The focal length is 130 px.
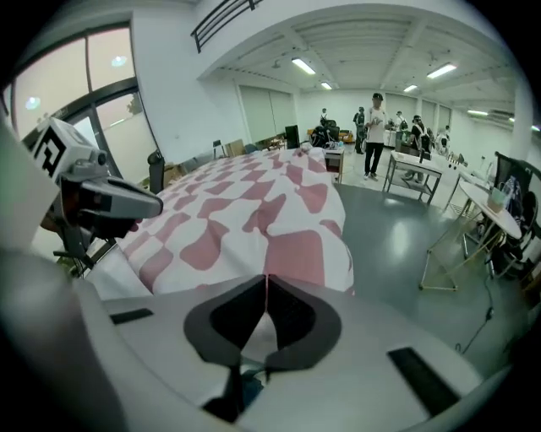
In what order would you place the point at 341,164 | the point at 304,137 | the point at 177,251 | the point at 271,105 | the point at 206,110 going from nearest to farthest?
the point at 177,251
the point at 341,164
the point at 206,110
the point at 271,105
the point at 304,137

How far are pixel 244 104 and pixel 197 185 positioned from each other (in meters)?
4.112

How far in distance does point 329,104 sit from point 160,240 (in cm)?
710.9

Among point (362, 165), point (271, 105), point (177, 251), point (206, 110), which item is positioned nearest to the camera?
point (177, 251)

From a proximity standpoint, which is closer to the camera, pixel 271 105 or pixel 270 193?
pixel 270 193

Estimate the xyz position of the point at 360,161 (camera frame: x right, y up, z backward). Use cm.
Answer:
(268.3, 150.7, -311.8)

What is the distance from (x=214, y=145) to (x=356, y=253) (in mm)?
2780

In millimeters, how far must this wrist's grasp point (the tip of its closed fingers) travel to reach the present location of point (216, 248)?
91

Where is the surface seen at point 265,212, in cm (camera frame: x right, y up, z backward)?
(-0.5, 0.1, -21.0)

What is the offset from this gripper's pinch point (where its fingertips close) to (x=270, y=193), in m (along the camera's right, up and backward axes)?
(0.009, 0.092, -0.147)

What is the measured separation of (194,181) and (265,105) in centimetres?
490.4

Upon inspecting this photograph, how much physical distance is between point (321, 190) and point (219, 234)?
196mm

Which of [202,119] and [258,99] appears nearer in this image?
[202,119]

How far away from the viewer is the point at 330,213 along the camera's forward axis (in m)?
0.183

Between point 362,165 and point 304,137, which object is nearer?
point 362,165

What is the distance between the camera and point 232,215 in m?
0.223

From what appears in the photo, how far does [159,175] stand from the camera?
129.5cm

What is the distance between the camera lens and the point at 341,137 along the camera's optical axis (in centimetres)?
480.2

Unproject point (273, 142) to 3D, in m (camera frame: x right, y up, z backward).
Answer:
(0.161, 2.502, -4.163)

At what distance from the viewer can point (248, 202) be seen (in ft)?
0.814

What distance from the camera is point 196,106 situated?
2.038 m

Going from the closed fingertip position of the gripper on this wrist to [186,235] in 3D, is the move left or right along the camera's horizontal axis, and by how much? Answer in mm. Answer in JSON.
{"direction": "left", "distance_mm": 141}

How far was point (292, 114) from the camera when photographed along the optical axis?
511.2 cm

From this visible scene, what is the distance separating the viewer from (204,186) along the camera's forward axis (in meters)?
0.388

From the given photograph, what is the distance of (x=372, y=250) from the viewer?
847 mm

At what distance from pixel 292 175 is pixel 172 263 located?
29.4 cm
